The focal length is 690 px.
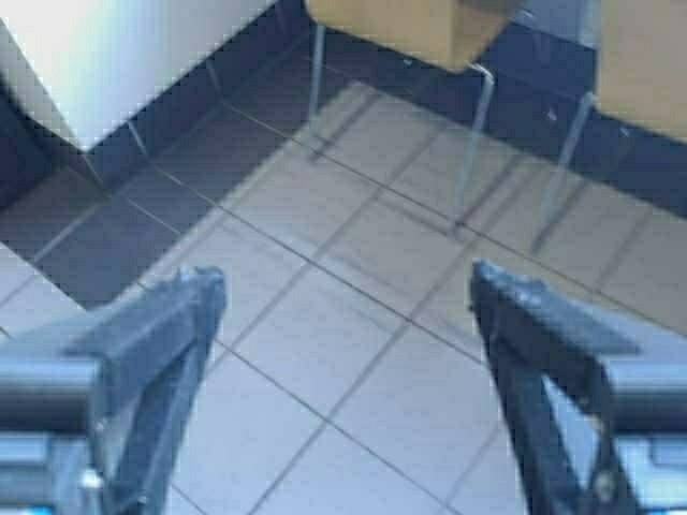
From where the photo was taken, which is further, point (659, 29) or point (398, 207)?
point (398, 207)

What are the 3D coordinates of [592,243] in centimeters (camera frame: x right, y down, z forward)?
(47.5, 1.3, 151.8)

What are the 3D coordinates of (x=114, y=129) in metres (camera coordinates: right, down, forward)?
(-0.638, -0.265, 1.699)

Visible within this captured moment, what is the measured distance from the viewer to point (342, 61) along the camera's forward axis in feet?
6.37

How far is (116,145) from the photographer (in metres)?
1.72

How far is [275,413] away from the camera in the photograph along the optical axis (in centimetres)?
136.2

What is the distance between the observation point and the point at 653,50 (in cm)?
83.2

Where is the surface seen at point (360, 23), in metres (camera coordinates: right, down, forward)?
(-0.027, -0.405, 1.311)

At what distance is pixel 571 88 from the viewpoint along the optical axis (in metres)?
1.74

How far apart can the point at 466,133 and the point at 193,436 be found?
0.96 m

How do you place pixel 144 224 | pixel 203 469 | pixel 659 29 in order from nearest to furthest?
pixel 659 29, pixel 203 469, pixel 144 224

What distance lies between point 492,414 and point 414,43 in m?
0.71

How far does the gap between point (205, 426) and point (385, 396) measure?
0.36 metres

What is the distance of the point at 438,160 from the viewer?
5.571ft

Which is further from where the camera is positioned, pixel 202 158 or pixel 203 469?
pixel 202 158

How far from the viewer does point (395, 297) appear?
58.51 inches

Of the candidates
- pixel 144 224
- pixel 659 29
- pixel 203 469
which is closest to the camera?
pixel 659 29

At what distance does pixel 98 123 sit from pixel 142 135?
12.5cm

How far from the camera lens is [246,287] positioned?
1536mm

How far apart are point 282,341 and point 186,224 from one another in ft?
1.41

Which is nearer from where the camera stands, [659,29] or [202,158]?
[659,29]

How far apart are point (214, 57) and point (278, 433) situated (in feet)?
3.28

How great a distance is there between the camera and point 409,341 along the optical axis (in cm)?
142.8
